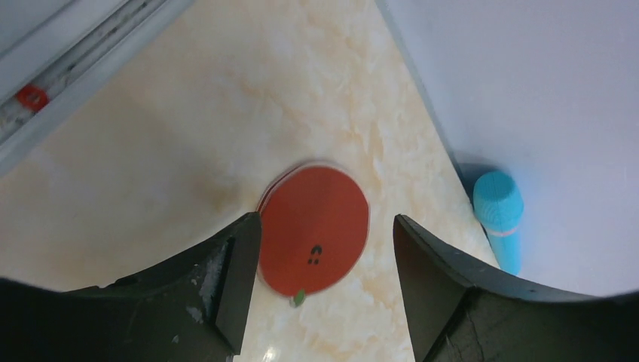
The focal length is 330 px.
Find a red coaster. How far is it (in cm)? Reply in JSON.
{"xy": [313, 205], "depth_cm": 18.8}
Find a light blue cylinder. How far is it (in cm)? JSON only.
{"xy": [498, 201], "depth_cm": 29.7}
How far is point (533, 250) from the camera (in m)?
0.389
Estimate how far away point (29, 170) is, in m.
0.106
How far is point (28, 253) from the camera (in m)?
0.109
